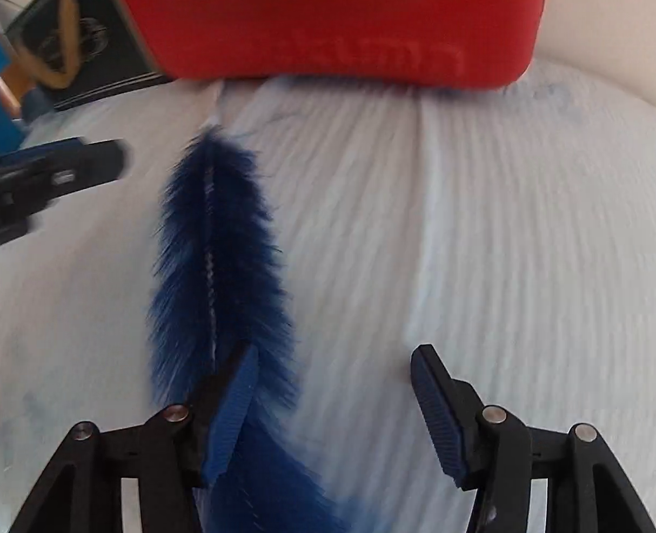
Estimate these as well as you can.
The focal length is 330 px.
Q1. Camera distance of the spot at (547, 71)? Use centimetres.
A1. Close to 15.1cm.

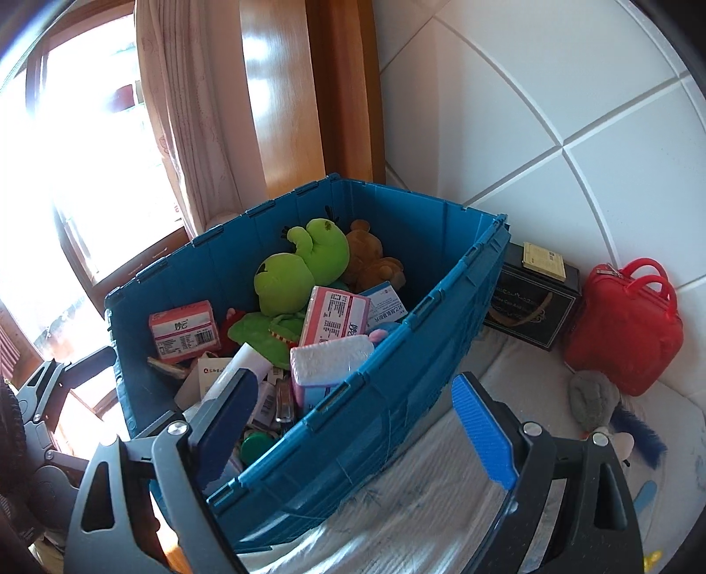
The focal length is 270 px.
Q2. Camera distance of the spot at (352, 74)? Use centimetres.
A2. Close to 47.4cm.

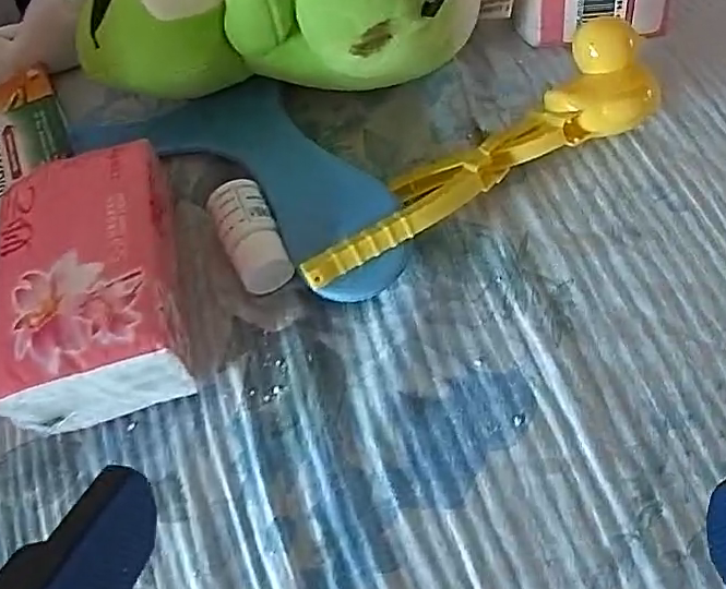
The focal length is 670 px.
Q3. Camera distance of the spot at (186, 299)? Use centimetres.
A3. Close to 31.6cm.

